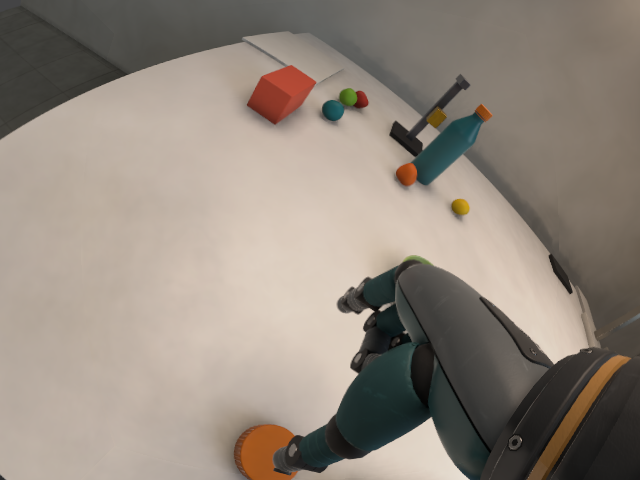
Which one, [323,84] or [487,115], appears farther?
[323,84]

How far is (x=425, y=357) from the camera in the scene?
87 millimetres

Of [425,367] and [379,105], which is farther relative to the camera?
[379,105]

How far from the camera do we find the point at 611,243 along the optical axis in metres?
1.13

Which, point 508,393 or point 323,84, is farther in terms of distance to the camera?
point 323,84

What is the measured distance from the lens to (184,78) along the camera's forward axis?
409mm

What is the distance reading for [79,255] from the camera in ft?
0.67

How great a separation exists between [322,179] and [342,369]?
27.2cm

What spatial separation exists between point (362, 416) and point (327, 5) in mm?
1321

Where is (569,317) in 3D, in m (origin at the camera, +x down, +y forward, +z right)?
(0.305, 0.889, 0.983)

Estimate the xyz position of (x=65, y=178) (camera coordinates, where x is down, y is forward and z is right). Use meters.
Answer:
(-0.062, 0.226, -0.255)

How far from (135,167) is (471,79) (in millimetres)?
1199

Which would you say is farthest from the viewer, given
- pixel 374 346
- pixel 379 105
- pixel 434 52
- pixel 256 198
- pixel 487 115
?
pixel 434 52

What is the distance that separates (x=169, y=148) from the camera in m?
0.32

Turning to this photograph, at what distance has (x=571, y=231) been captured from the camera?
47.20 inches

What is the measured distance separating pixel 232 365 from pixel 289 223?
0.597 feet

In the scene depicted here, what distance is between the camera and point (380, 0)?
0.89 meters

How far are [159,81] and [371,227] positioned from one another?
15.60 inches

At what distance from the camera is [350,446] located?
97 millimetres

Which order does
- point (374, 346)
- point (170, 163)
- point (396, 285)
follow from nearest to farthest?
1. point (396, 285)
2. point (374, 346)
3. point (170, 163)

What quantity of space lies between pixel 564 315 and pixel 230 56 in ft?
4.31

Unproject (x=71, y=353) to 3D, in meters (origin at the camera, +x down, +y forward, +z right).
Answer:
(0.085, 0.164, -0.187)

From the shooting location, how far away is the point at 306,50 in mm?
755
